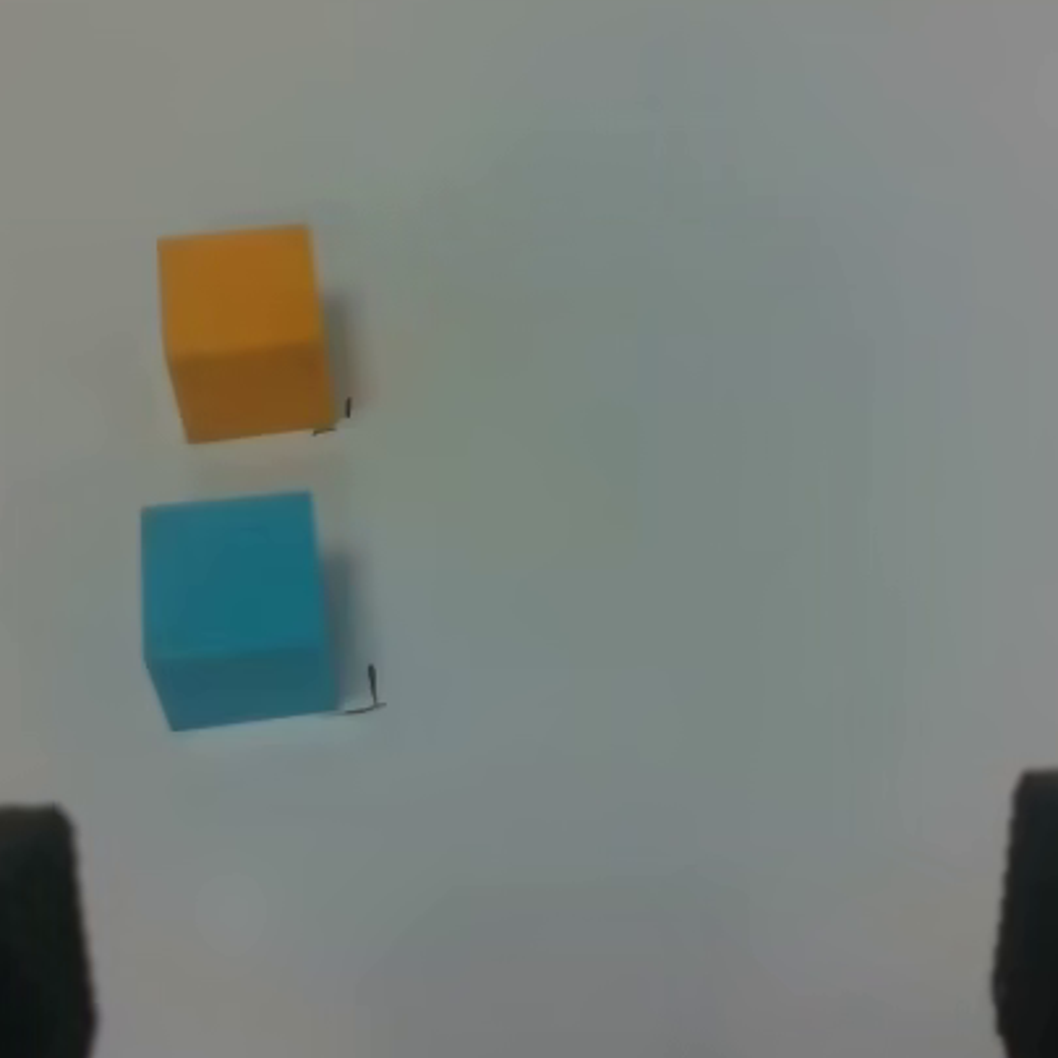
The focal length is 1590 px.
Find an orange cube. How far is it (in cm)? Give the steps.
Position in the image: (241, 327)
Endpoints: (233, 232), (256, 434)
Size in pixels = √((256 − 233)² + (434 − 232)²) = 203 px
True size ≈ 5.4 cm
Distance = focal length × true size / size in pixels = 1590 × 5.4 / 203 = 42.3 cm
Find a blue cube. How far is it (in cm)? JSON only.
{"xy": [236, 607], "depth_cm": 36.0}
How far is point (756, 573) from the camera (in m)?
0.41
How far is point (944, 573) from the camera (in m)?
0.41
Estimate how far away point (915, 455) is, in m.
0.43
